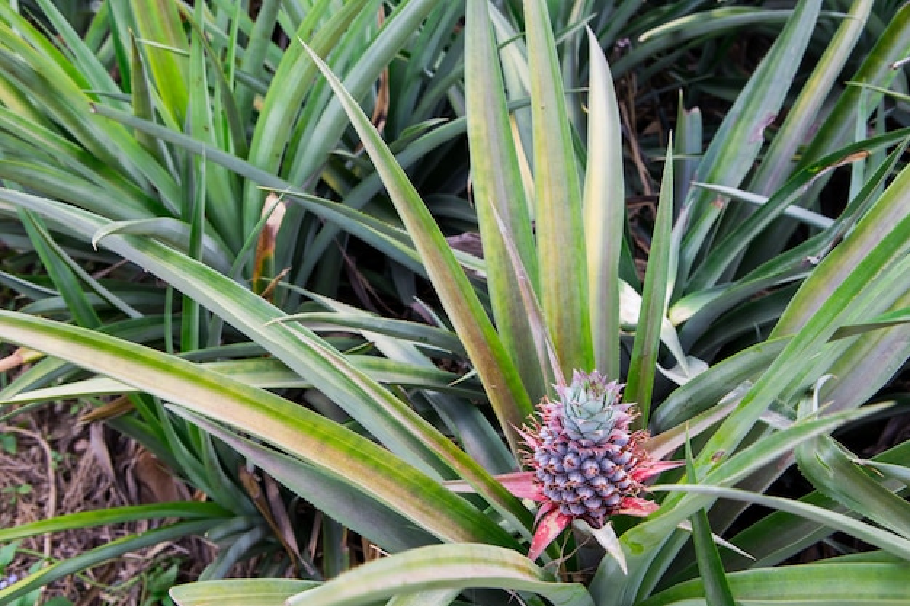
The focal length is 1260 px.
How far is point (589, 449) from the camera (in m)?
1.09
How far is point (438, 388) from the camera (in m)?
1.35
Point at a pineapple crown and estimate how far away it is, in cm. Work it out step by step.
Pixel: (592, 409)
Edges: (572, 377), (612, 433)
Size in pixels = sqrt((612 - 572)^2 + (433 - 377)^2) = 69 px
Real size: about 6.0 cm
Depth = focal length * real size / size in pixels = 1260 * 6.0 / 69 = 109.6 cm
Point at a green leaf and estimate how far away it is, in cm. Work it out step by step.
Pixel: (445, 276)
Edges: (305, 47), (515, 451)
Size in pixels = sqrt((515 - 305)^2 + (451 - 47)^2) = 455 px
Real size: about 44.1 cm
Depth = focal length * real size / size in pixels = 1260 * 44.1 / 455 = 122.1 cm
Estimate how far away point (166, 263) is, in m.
1.18
